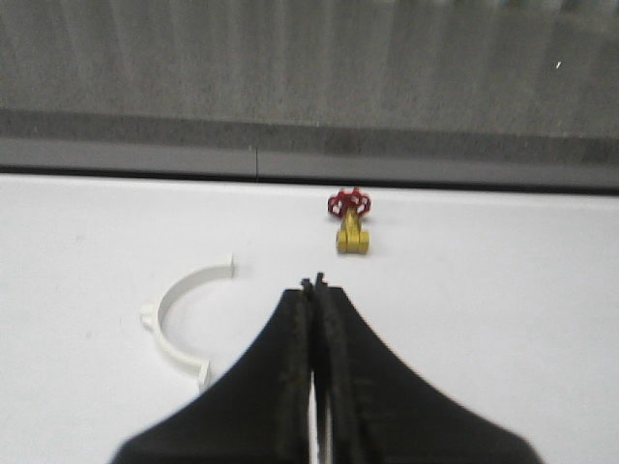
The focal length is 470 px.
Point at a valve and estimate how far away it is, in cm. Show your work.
Location: (346, 205)
Edges: (347, 253), (350, 192)
Span in pixels = √((350 - 347)² + (253 - 192)²) = 61 px
Actual span ≈ 7.0 cm
Depth = focal length × actual span / span in pixels = 470 × 7.0 / 61 = 53.9 cm
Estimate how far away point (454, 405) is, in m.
0.069
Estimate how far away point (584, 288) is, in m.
0.497
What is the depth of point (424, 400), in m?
0.071
